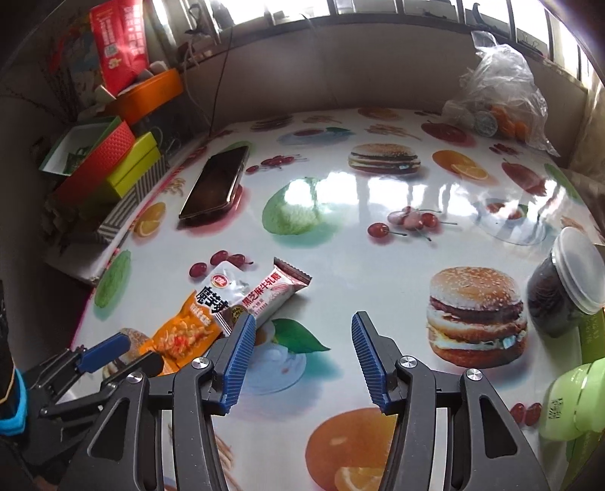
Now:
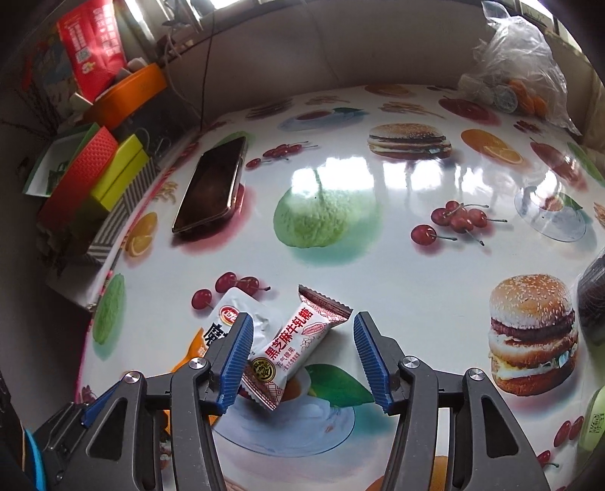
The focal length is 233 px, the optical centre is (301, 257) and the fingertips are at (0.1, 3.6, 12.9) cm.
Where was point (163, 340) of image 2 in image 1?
[160, 301]
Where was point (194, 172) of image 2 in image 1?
[201, 171]
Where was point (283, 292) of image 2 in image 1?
[262, 265]
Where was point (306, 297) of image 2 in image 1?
[278, 267]
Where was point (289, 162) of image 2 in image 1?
[281, 171]
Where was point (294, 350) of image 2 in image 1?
[263, 301]
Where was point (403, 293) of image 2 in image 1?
[355, 271]
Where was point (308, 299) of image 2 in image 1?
[280, 268]
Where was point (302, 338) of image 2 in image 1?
[271, 292]
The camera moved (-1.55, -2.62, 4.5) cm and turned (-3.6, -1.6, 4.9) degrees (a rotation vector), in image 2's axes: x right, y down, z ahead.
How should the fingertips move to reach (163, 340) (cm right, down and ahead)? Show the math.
Same point in image 1: (160, 301)
Lens distortion: too large to triangulate
Depth by eye ≈ 16.1 cm
Right of the camera ≈ -11.6 cm
Down from the camera ≈ 7.0 cm
From the fingertips = (right, down, depth) - fingertips = (-11.6, 7.0, 16.1) - (0.1, 3.6, 12.9) = (-11.7, 3.4, 3.2) cm
Is that point where the fingertips would close? no
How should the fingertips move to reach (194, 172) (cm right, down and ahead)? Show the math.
Same point in image 1: (201, 171)
Lens distortion: too large to triangulate
Depth by eye ≈ 27.6 cm
Right of the camera ≈ -14.4 cm
Down from the camera ≈ -11.4 cm
From the fingertips = (right, down, depth) - fingertips = (-14.4, -11.4, 27.6) - (0.1, 3.6, 12.9) = (-14.5, -15.0, 14.7) cm
Is that point where the fingertips would close? no
